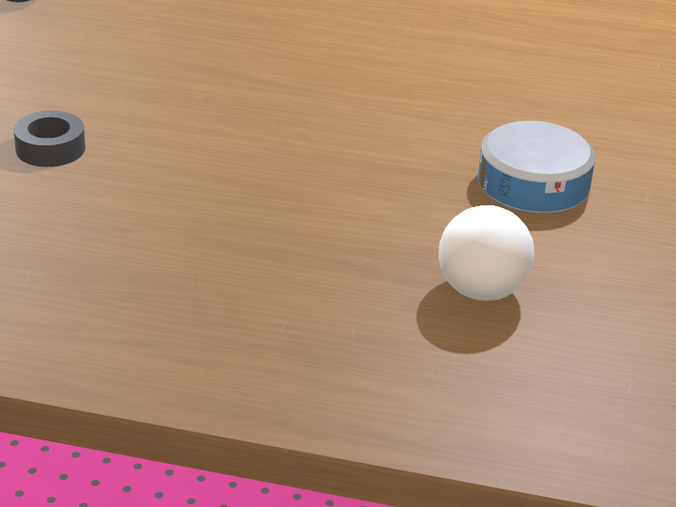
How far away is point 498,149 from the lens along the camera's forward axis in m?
1.07

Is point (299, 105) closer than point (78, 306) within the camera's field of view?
No

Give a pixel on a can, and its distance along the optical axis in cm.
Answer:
(536, 166), 105.3 cm

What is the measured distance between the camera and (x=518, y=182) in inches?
41.36

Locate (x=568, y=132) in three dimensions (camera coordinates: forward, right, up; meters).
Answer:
(1.097, 0.175, 0.092)

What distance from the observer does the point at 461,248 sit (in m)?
0.94

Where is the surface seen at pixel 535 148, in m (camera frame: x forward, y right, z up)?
(1.075, 0.147, 0.078)

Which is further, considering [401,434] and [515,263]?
[515,263]

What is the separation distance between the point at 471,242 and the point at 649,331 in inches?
5.29

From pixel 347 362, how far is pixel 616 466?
181 mm

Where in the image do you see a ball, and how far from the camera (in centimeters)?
(486, 253), 93.4 centimeters

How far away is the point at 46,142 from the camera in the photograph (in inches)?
42.66

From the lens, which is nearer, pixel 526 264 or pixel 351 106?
pixel 526 264

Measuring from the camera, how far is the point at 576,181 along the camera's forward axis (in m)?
1.05

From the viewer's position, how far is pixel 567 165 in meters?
1.06

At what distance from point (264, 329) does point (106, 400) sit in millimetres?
119

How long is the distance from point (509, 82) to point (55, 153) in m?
0.39

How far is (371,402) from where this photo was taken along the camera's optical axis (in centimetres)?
88.6

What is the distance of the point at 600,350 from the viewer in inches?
36.90
